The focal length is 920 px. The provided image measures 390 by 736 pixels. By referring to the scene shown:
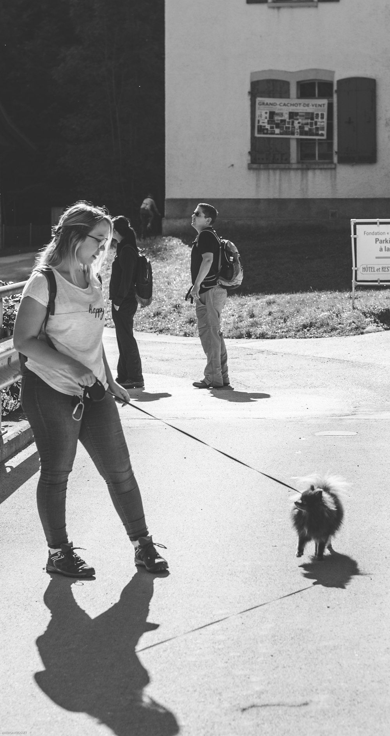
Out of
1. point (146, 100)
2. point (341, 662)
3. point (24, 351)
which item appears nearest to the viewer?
point (341, 662)

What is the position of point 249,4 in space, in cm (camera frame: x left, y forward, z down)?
(-138, 2336, -922)

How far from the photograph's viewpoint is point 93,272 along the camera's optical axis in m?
4.68

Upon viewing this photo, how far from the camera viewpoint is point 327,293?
16609mm

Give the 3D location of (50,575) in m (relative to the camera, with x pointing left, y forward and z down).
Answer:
(0.74, 4.71, 1.06)

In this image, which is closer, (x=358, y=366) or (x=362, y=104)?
(x=358, y=366)

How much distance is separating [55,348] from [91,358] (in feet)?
0.62

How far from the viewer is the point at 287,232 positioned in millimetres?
23906

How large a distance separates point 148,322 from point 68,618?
12.0 meters

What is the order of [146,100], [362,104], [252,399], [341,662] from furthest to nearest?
[146,100] → [362,104] → [252,399] → [341,662]

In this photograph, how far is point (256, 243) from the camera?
885 inches

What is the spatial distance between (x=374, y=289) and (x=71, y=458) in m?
12.9

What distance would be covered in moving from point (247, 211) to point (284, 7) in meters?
5.22

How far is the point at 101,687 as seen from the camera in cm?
350

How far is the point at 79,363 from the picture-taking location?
440cm

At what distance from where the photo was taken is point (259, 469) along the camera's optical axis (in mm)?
6734

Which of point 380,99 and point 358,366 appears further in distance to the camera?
point 380,99

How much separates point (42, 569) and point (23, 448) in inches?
110

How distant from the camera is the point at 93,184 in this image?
36.3 meters

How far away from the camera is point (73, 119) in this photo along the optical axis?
121ft

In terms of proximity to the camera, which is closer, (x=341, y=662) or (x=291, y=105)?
(x=341, y=662)

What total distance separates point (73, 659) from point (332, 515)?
164 cm

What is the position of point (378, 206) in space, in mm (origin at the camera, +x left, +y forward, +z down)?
(-4874, 24453, -4284)
